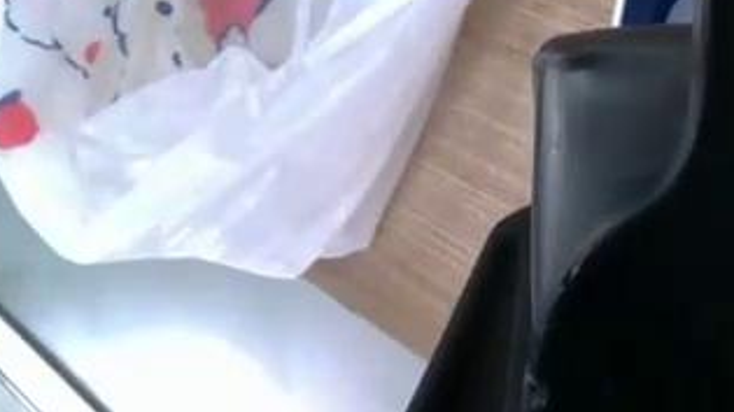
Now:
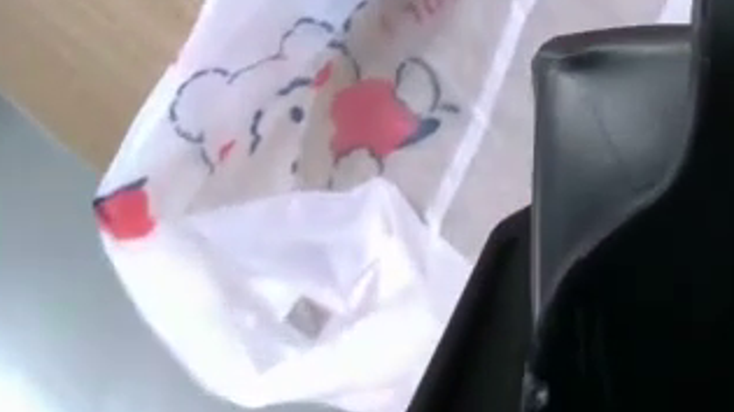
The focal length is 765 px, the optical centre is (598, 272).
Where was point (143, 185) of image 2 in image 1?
[19, 97]
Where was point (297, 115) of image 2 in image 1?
[164, 8]
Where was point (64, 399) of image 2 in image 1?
[254, 353]
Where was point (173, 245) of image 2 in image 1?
[53, 145]
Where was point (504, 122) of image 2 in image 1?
out of view
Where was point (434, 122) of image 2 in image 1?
out of view
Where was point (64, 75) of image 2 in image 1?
hidden
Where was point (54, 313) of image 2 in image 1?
[229, 281]
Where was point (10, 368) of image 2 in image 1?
[210, 335]
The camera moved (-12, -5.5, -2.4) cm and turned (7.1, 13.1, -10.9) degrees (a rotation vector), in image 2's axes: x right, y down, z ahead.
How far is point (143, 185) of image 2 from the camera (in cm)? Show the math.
In image 1: (19, 97)
Lens distortion: too large to triangulate
Depth by eye ≈ 28.6 cm
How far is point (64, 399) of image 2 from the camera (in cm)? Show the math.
In image 1: (254, 353)
Lens distortion: too large to triangulate
Depth by eye ≈ 144.3 cm
